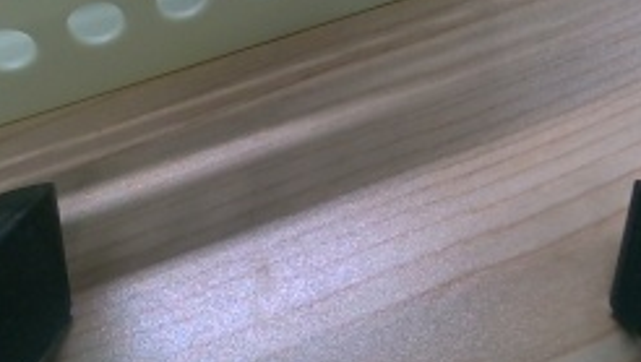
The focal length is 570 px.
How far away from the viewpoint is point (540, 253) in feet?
0.442

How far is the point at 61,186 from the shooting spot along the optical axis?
132mm

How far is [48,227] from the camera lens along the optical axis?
8.6cm

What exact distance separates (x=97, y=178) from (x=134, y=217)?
0.047ft

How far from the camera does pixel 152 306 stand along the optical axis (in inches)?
4.82

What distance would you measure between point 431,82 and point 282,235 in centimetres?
5.9

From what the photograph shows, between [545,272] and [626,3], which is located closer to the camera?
[545,272]

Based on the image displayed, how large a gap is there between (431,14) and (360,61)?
27 mm

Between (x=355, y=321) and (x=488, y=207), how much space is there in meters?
0.043

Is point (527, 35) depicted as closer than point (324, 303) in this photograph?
No

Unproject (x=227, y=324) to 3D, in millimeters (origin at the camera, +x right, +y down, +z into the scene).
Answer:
(-20, 31, 122)

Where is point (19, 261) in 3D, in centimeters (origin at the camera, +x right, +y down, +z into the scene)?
(-4.3, 1.1, 7.7)

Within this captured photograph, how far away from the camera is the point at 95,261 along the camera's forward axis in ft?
0.412

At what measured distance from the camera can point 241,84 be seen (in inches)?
5.83

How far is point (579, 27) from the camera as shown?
0.165 metres

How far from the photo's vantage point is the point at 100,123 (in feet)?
0.460

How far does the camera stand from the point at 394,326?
125 millimetres

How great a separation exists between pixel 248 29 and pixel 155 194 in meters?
0.050

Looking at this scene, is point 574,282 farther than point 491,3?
No

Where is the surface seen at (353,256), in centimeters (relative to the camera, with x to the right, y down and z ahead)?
(0.7, 1.7, 13.1)
